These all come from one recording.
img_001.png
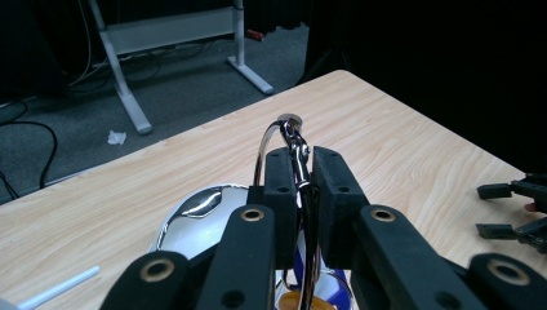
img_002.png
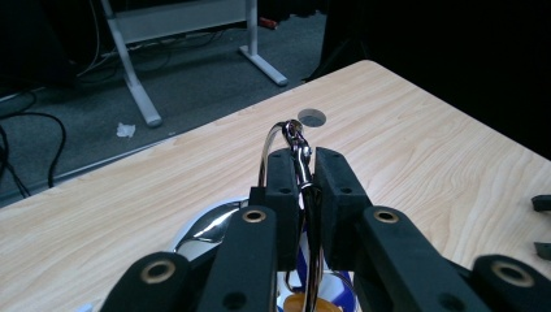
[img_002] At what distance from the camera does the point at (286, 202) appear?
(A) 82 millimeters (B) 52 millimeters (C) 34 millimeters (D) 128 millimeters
(A)
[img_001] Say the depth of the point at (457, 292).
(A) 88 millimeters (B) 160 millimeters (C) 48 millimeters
(C)
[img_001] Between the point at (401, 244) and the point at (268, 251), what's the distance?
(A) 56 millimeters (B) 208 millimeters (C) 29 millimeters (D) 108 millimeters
(C)
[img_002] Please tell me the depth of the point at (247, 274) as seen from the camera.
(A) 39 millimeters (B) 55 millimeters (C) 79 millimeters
(B)
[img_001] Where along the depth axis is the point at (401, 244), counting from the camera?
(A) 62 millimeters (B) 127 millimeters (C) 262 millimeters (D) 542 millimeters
(A)
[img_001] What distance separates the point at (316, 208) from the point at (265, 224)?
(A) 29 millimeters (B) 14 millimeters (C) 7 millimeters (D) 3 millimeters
(A)
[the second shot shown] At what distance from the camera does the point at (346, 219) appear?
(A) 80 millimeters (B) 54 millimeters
(A)
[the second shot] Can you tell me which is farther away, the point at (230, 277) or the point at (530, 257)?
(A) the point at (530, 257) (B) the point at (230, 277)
(A)
